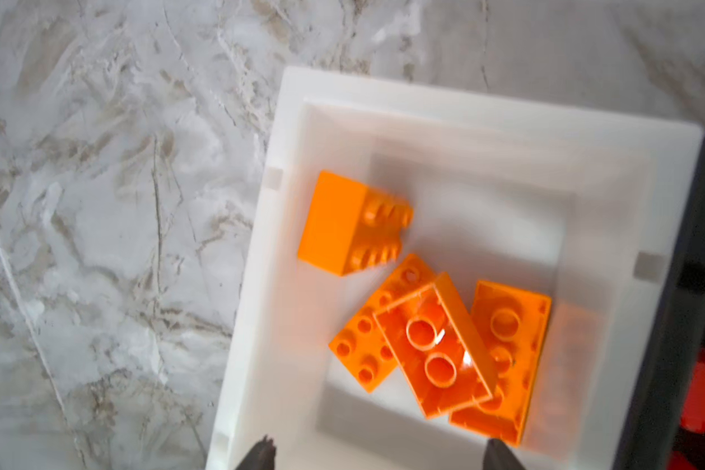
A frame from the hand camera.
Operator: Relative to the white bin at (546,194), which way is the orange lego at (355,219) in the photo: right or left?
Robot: left
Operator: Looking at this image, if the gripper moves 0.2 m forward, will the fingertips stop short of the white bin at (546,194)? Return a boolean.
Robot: false
